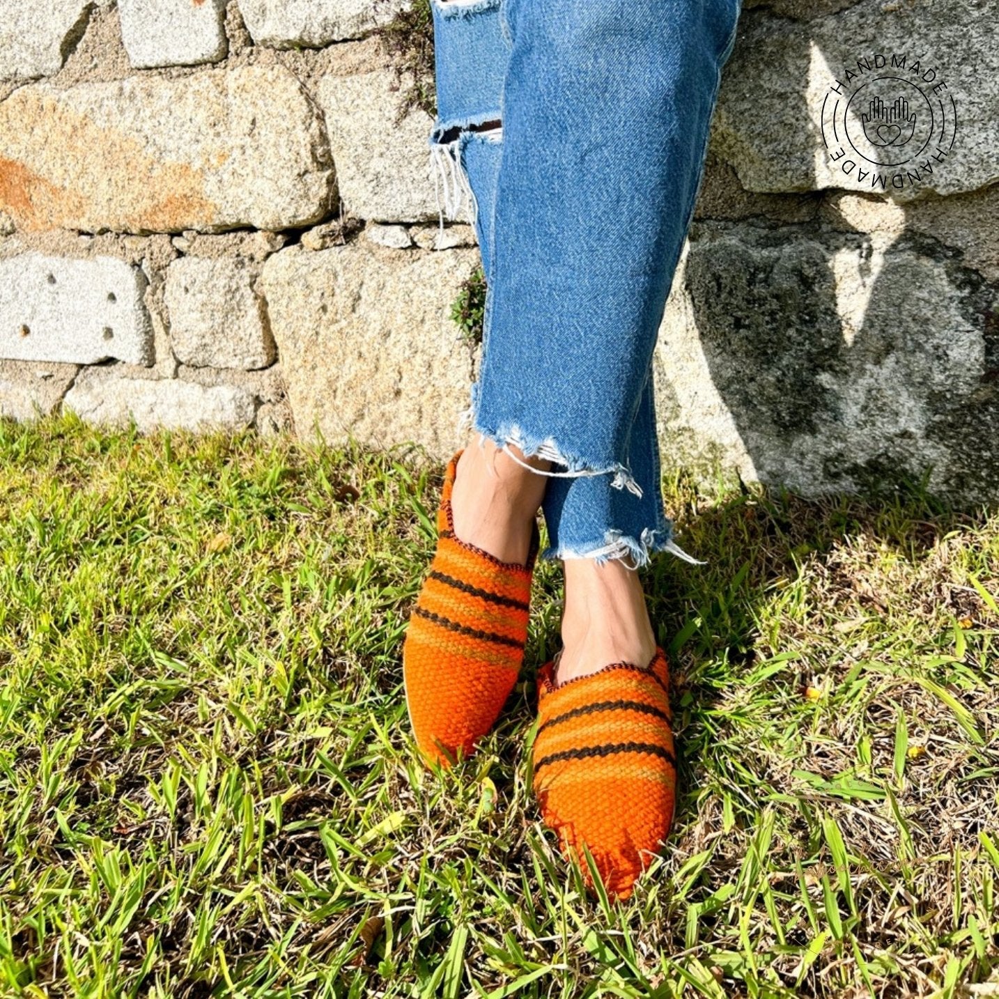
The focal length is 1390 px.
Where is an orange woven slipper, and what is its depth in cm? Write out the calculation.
Position in the image: (462, 639)
Edge pixels: (444, 765), (460, 451)
Apparent span = √((460 − 444)² + (765 − 451)²) = 314 px
Real span ≈ 23.0 cm
Distance = focal length × real span ÷ apparent span = 1390 × 23.0 ÷ 314 = 101.8 cm
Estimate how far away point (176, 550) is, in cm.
128.7
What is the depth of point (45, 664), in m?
1.11
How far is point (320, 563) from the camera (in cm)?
122.5
